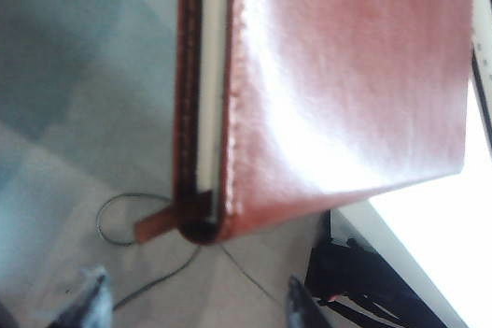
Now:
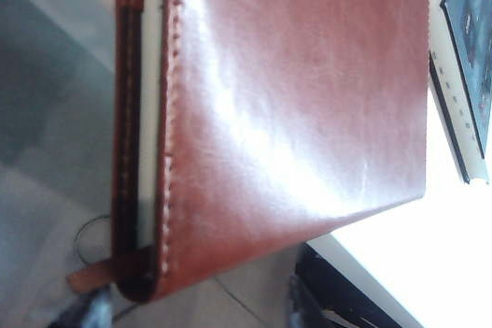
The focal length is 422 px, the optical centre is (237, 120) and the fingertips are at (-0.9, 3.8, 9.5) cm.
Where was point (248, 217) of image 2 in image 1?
[304, 169]
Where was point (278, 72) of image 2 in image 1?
[336, 24]
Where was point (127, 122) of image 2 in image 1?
[188, 65]
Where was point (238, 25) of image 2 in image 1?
out of view
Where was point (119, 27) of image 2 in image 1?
out of view
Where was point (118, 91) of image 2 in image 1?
[179, 33]
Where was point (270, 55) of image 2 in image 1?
[329, 5]
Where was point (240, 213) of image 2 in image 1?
[297, 164]
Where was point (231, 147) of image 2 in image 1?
[291, 95]
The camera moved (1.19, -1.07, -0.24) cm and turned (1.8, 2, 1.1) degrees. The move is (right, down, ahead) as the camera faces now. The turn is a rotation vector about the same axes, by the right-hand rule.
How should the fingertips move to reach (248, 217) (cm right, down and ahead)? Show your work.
Match in image 1: (304, 169)
Lens distortion: small
Corrected for the turn = (304, 169) rotated by (-1.8, -2, -1.1) degrees = (290, 181)
Disparity in x = 290 - 248 = 42 px
Pixels from centre = 290 - 237 = 53 px
Depth = (focal length × move right - pixels from centre × move ahead) / disparity = (422 × 1.19 - 53 × (-0.24)) / 42 = (502.18 - (-12.72)) / 42 = 514.9 / 42 = 12.3 cm
Right of the camera = (x - centre x) × depth / focal length = (248 - 237) × 12.3 / 422 = 0.3 cm
Down from the camera = (y - centre y) × depth / focal length = (217 - 120) × 12.3 / 422 = 2.8 cm
From the fingertips = (right, down, depth) - fingertips = (0.3, 2.8, 12.3) - (-0.9, 3.8, 9.5) = (1.2, -1.0, 2.8) cm
Between the fingers? no
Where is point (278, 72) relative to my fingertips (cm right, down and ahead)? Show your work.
Match in image 1: (336, 24)
Lens distortion: small
Corrected for the turn = (336, 24) rotated by (-1.8, -2, -1.1) degrees = (318, 37)
Disparity in x = 318 - 278 = 40 px
Pixels from centre = 318 - 237 = 81 px
Depth = (focal length × move right - pixels from centre × move ahead) / disparity = (422 × 1.19 - 81 × (-0.24)) / 40 = (502.18 - (-19.44)) / 40 = 521.62 / 40 = 13.0 cm
Right of the camera = (x - centre x) × depth / focal length = (278 - 237) × 13.0 / 422 = 1.3 cm
Down from the camera = (y - centre y) × depth / focal length = (72 - 120) × 13.0 / 422 = -1.5 cm
From the fingertips = (right, down, depth) - fingertips = (1.3, -1.5, 13.0) - (-0.9, 3.8, 9.5) = (2.2, -5.3, 3.5) cm
Between the fingers? no
